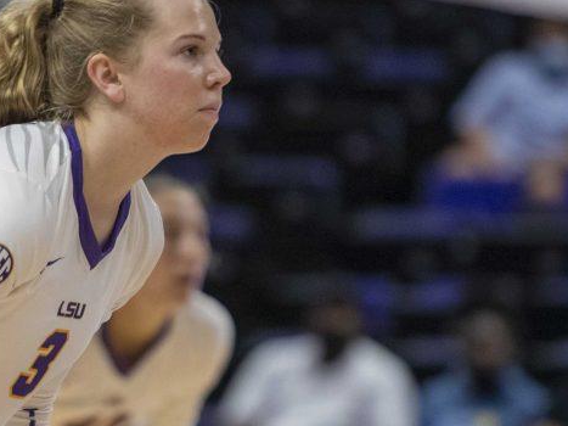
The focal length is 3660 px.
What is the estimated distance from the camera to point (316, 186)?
871 inches

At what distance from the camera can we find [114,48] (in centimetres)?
664

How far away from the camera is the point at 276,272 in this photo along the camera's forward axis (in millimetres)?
20763

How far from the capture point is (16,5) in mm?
7036

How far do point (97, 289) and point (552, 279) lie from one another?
13123mm

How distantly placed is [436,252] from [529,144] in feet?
4.57

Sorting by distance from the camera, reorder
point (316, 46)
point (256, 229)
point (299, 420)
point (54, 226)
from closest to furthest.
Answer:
point (54, 226)
point (299, 420)
point (256, 229)
point (316, 46)

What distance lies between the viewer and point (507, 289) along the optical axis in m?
19.1

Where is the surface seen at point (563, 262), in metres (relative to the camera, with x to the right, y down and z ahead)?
(1.51, 0.27, 19.74)

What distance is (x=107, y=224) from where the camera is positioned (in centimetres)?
668

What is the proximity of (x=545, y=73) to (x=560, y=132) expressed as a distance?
15.5 inches

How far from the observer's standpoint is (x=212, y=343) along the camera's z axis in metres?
9.32

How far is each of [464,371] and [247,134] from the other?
646 cm

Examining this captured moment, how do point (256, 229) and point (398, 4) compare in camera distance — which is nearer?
point (256, 229)

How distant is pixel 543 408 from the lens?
17.3m

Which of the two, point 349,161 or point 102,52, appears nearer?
point 102,52

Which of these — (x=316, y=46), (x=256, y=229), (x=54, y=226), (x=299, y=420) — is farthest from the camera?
(x=316, y=46)

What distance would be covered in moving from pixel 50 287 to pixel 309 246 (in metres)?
14.8

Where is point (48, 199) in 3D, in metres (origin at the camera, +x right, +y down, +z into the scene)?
(-0.40, -0.02, 6.25)

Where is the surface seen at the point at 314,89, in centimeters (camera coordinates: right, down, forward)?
(21, -84, 2486)

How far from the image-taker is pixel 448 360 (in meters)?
19.6

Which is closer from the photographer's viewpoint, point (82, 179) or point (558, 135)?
point (82, 179)

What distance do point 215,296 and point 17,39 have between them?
13.1m
